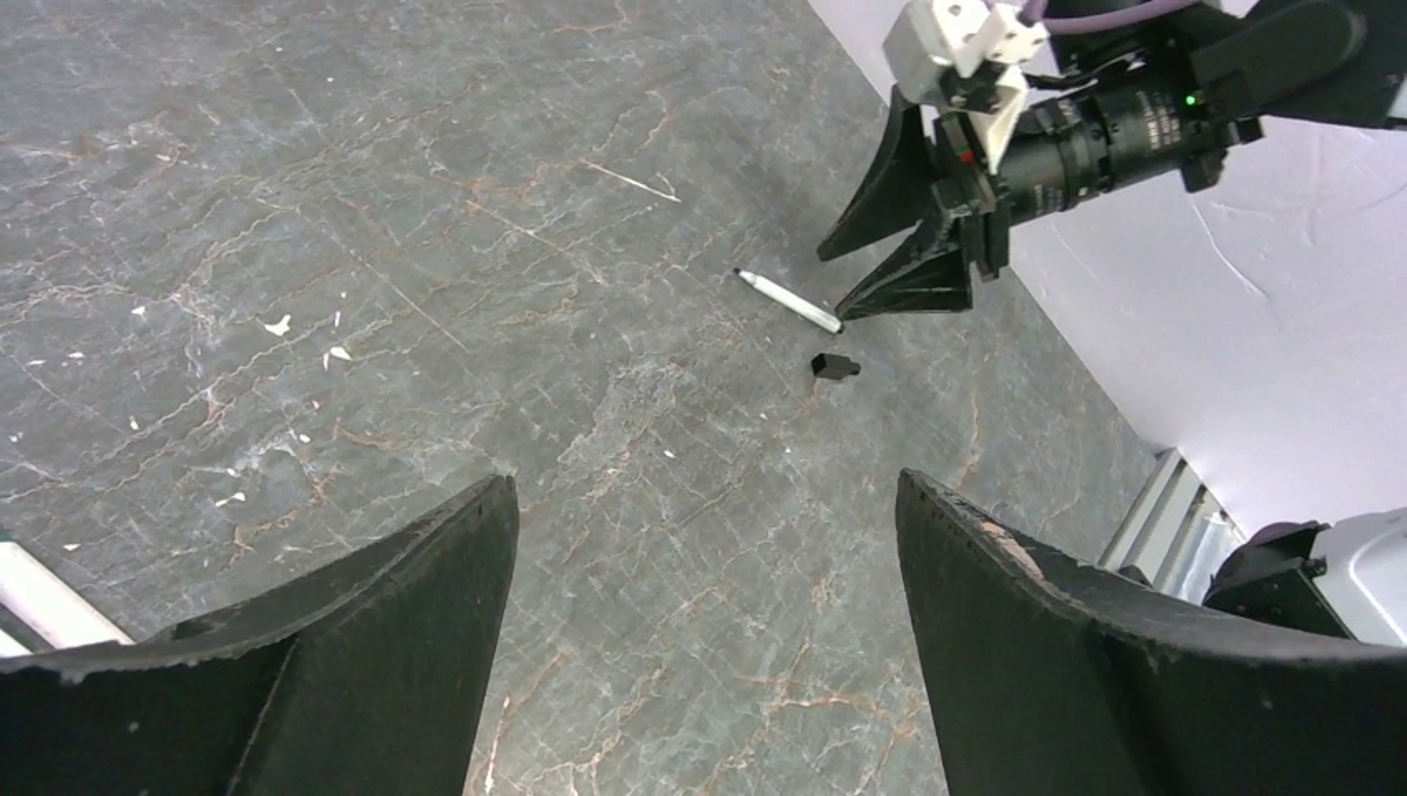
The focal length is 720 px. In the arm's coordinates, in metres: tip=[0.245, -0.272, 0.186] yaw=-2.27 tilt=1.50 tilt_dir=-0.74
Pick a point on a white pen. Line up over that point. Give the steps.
White pen: at (764, 286)
Going straight down, the gripper lands at: (481, 675)
Gap right in the picture ≈ 0.135 m
Gap up in the picture ≈ 0.256 m
Picture right, in the arm's axes = (cos(yaw), sin(yaw)) = (cos(-2.27), sin(-2.27)) = (-0.644, -0.765)
Picture up, in the arm's axes = (-sin(yaw), cos(yaw)) = (0.765, -0.644)
Move = gap right × picture right + gap up × picture up = 0.135 × (-0.644, -0.765) + 0.256 × (0.765, -0.644) = (0.109, -0.268) m
New position = tip + move = (0.245, -0.272) + (0.109, -0.268) = (0.354, -0.540) m
Length of the move = √(0.109² + (-0.268)²) = 0.289 m
Lined up to begin with (within 0.02 m)? 0.289 ≥ 0.02, so no
